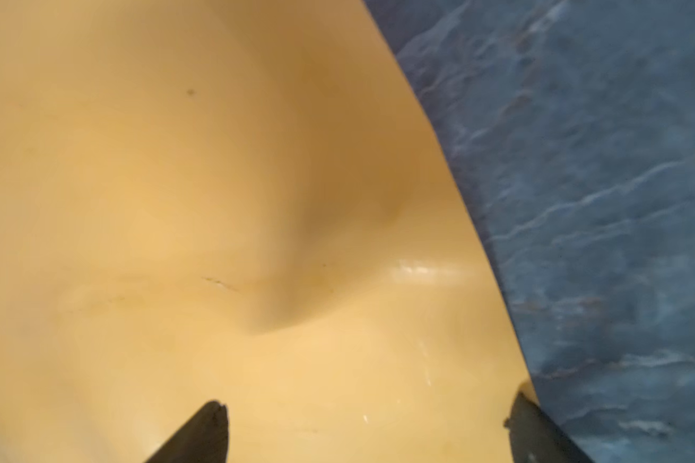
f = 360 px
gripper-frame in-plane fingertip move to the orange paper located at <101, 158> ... left by 7.4 centimeters, up by 5.6 centimeters
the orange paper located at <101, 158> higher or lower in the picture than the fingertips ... higher
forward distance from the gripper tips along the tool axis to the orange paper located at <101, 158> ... 3.6 centimeters
